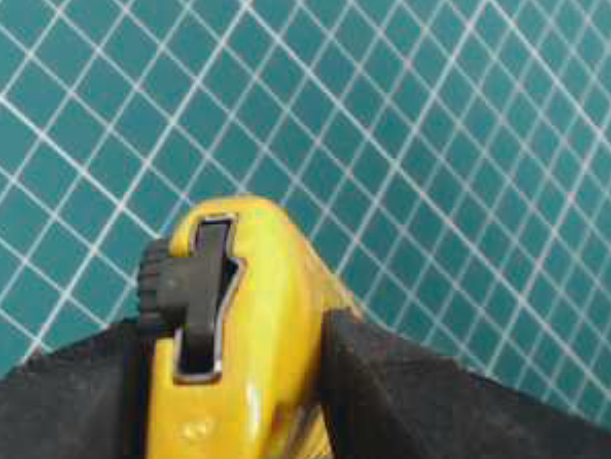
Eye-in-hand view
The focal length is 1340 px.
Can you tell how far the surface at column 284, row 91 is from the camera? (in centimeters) 25.9
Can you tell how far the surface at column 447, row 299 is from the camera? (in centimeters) 28.7
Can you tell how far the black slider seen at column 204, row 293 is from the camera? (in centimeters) 13.7
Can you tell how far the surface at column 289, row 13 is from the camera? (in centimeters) 26.1
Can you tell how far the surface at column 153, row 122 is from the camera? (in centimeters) 24.0
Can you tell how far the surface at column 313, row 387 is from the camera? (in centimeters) 14.6
